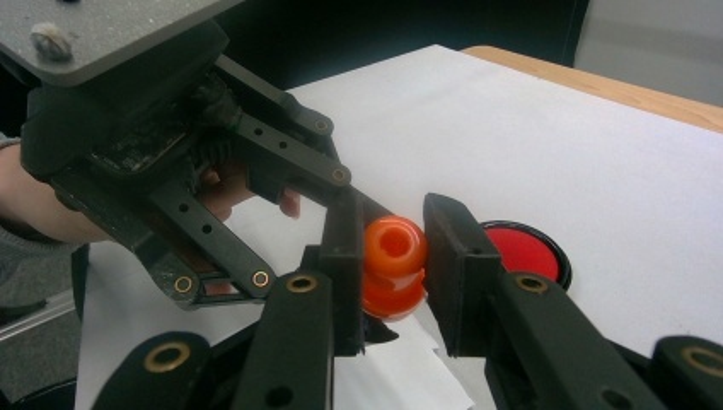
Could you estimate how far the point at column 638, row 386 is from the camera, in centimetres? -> 4.5 cm
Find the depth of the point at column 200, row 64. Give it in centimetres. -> 9.8 cm
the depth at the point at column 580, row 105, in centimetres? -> 37.9 cm
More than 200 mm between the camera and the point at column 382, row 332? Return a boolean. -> false
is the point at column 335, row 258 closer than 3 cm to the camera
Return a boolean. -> false
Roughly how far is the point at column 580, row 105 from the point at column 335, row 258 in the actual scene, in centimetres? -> 40.0 cm
